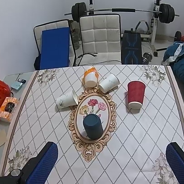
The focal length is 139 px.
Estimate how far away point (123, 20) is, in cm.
196.0
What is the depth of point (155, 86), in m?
0.739
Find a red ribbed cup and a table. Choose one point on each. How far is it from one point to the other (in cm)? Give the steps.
Red ribbed cup: pixel (135, 94), depth ≈ 63.6 cm
Table: pixel (134, 131), depth ≈ 60.5 cm
Offset across the image ≈ 16.6 cm
Depth offset = 63.6 − 60.5 = 3.1 cm
Distance = √(offset across the image² + depth offset²) = √(16.6² + 3.1²) = 16.9 cm
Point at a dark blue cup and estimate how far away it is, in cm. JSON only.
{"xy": [92, 127], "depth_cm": 52.1}
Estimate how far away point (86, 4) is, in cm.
173.4
